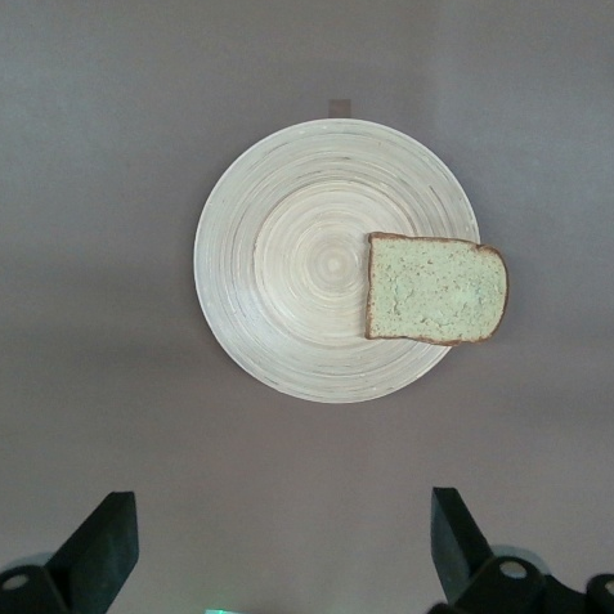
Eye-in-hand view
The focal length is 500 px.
1. What side-to-side motion aligns the claw with the bread at (438, 291), in centimeters? Use a full sentence.
To line the gripper up with the bread at (438, 291), it needs to move 13cm to the right.
2. Distance, please: fingertips to the plate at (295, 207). (in centimeters) Tell me briefly.
Distance from the fingertips to the plate: 42cm.
3. How far vertically does the bread at (438, 291) sit from the gripper's forward line, in the gripper's own frame, in centimeters? Use a full sentence.
The gripper's vertical error to the bread at (438, 291), expressed in its own frame, is 5cm up.
4. From the tips of the fingers, how far forward along the approach axis is the bread at (438, 291), in centimeters? Use a full sentence.
Along the tool axis, the bread at (438, 291) sits beyond the tool tip by 36cm.
